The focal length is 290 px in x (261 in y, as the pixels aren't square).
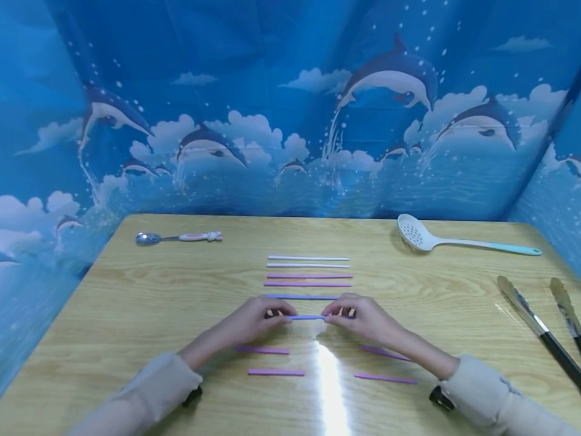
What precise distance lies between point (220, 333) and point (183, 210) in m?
0.435

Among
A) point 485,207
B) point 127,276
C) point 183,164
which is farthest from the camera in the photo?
point 485,207

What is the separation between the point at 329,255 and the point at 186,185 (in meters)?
0.382

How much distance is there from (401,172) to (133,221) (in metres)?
0.648

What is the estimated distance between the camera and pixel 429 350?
380 millimetres

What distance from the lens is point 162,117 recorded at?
0.580 meters

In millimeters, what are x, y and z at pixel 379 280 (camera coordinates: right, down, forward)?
(177, 139, 577)

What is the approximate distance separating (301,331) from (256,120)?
450mm

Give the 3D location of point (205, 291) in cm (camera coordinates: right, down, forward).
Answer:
(-16.5, 15.7, 55.3)

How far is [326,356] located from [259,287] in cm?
18.4

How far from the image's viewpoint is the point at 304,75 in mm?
497

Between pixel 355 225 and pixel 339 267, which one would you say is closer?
pixel 339 267

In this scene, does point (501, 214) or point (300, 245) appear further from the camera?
point (501, 214)

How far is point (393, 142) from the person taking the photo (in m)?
0.564

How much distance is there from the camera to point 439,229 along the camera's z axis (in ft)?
2.213

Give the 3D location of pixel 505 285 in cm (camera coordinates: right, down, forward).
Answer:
(41.0, 14.2, 55.4)

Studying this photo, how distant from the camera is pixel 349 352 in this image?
1.539 ft

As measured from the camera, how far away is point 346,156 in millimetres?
607

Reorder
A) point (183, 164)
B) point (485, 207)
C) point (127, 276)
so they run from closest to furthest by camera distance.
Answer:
point (127, 276) < point (183, 164) < point (485, 207)

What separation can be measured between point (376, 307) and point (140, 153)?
0.588 metres

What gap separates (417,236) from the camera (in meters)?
0.646

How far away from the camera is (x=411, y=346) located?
0.387 meters

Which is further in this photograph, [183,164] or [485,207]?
[485,207]
